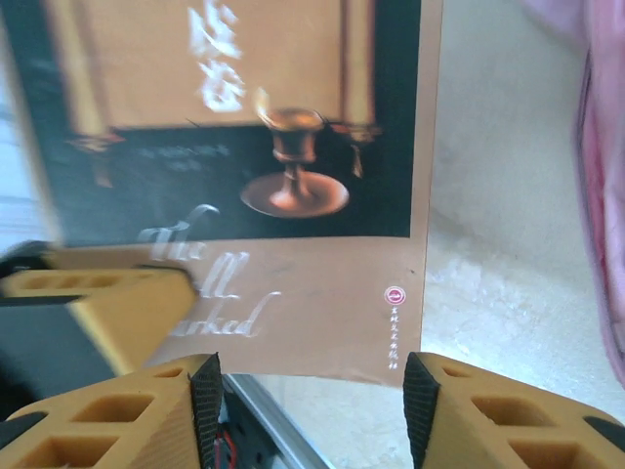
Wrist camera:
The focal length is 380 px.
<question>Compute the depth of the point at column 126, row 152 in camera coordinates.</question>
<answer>Roughly 125 millimeters.</answer>
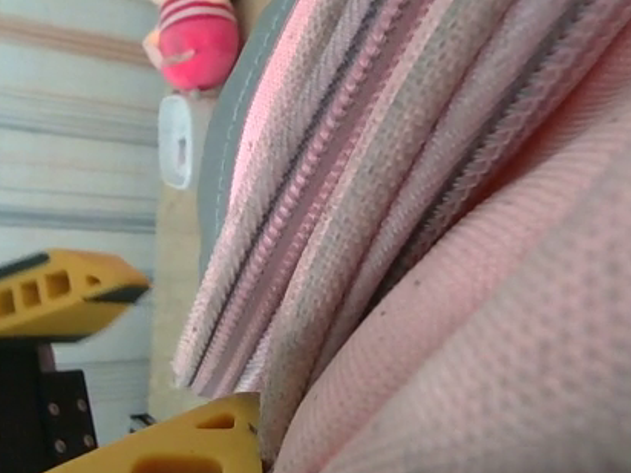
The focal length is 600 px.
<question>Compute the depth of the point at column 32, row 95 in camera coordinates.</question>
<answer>Roughly 718 millimeters.</answer>
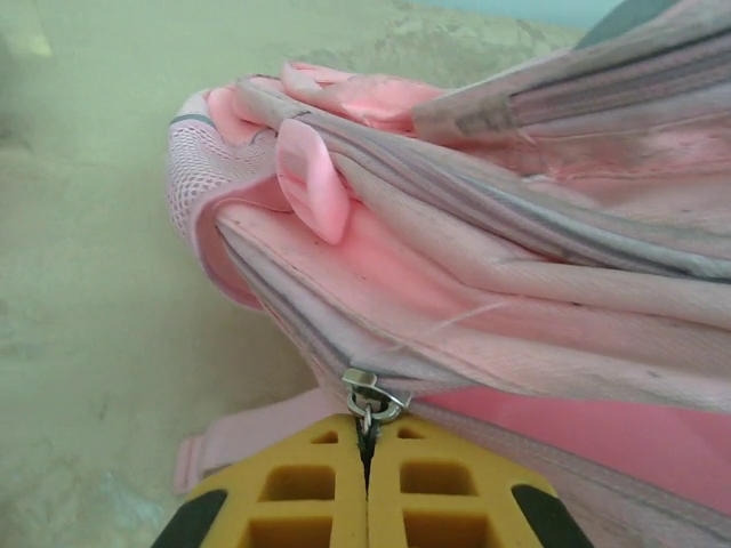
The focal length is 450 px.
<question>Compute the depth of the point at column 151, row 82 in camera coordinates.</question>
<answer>Roughly 355 millimeters.</answer>
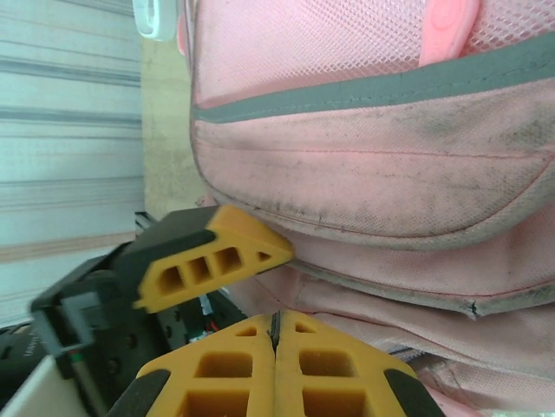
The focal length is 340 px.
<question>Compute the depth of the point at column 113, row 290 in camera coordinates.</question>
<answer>Roughly 121 millimeters.</answer>
